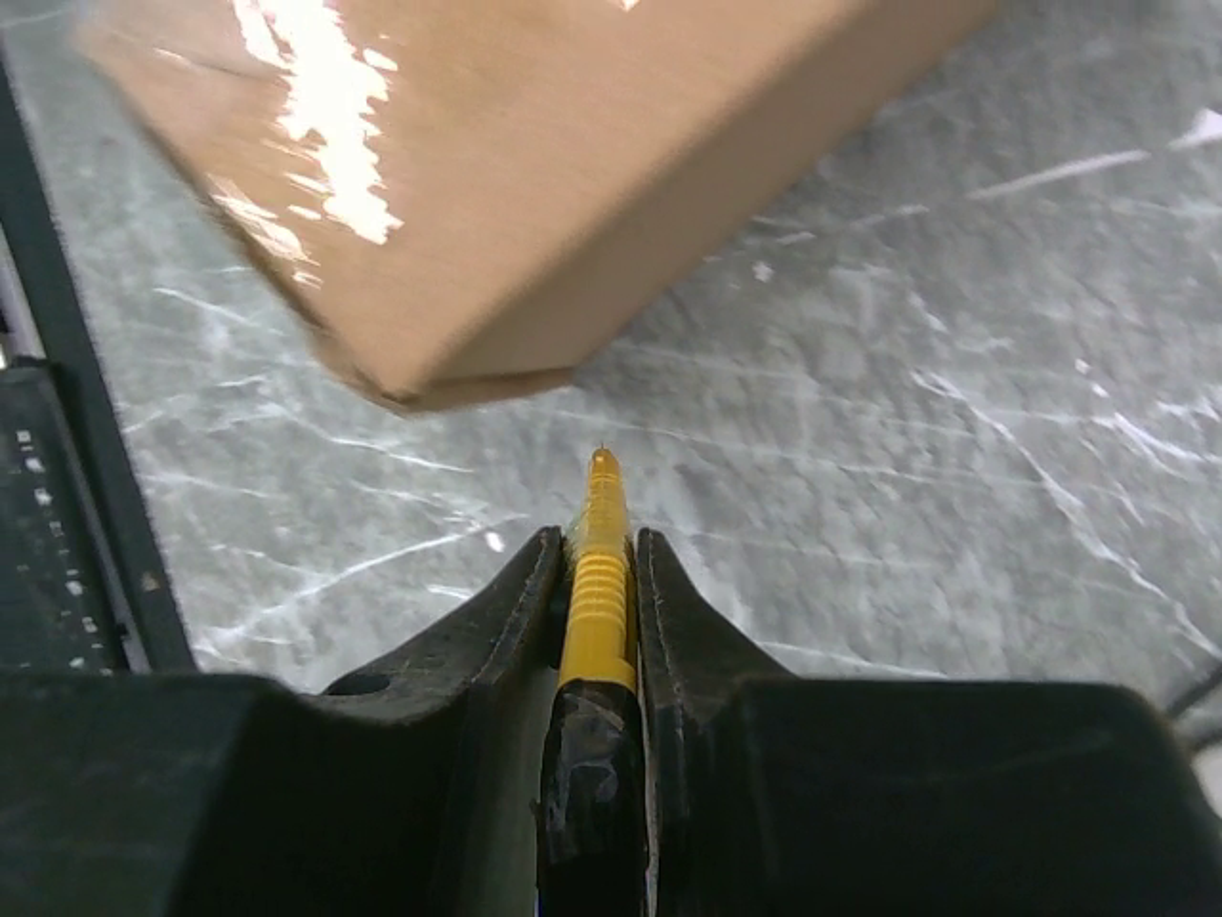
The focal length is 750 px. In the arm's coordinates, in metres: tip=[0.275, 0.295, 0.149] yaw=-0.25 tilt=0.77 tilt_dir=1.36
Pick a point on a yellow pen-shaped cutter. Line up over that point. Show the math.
Yellow pen-shaped cutter: pixel (604, 572)
Where the gripper would land: (598, 547)
Offset right in the image ≈ 0.004 m
Offset up in the image ≈ 0.002 m
Image right, in the arm's axes = (cos(yaw), sin(yaw)) = (cos(-0.25), sin(-0.25)) = (0.969, -0.247)
Image up, in the arm's axes = (-sin(yaw), cos(yaw)) = (0.247, 0.969)
Move = offset right × image right + offset up × image up = 0.004 × (0.969, -0.247) + 0.002 × (0.247, 0.969) = (0.004, 0.001) m
Target = tip + move = (0.275, 0.295) + (0.004, 0.001) = (0.279, 0.296) m
Distance to move = √(0.004² + 0.001²) = 0.004 m
Lined up before the move (within 0.02 m)? 0.004 < 0.02, so yes
